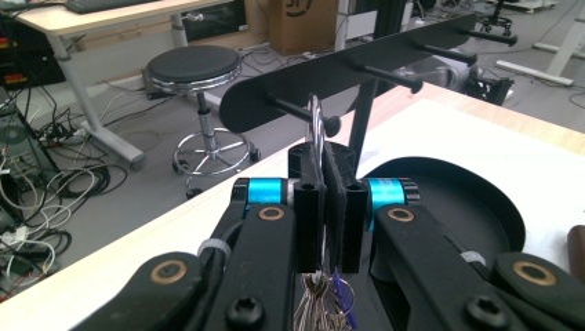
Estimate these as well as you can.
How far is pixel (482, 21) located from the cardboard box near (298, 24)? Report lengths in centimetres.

188.7 centimetres

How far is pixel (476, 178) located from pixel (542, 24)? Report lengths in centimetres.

370.1 centimetres

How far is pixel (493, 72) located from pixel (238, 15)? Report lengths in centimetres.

197.4 centimetres

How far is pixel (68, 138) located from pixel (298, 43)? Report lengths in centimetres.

170.3 centimetres

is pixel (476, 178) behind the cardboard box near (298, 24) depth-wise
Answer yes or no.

no

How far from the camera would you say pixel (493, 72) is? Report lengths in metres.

2.157 metres

